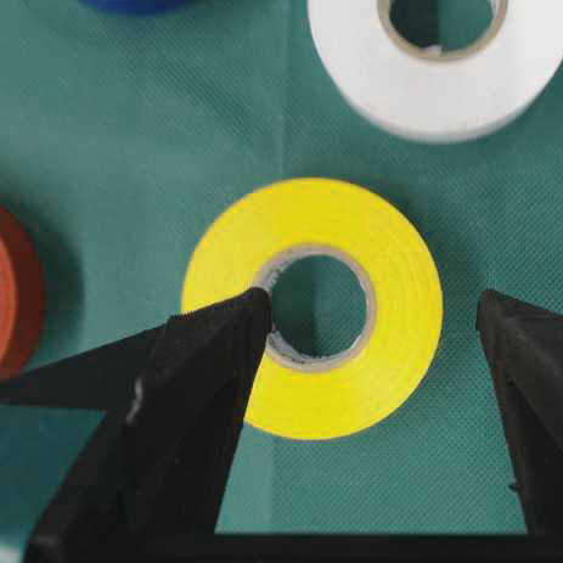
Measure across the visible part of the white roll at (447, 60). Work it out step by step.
True size ≈ 6.7 cm
Endpoints: (322, 60), (562, 60)
Size in pixels = 562 - 322 = 240 px
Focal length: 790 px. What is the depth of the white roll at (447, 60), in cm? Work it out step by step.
Distance = focal length * true size / size in pixels = 790 * 6.7 / 240 = 22.1 cm
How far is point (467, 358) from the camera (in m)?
0.24
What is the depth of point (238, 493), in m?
0.24
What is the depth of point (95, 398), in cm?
9.2
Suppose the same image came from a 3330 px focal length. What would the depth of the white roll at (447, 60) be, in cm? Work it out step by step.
Distance = focal length * true size / size in pixels = 3330 * 6.7 / 240 = 93.0 cm
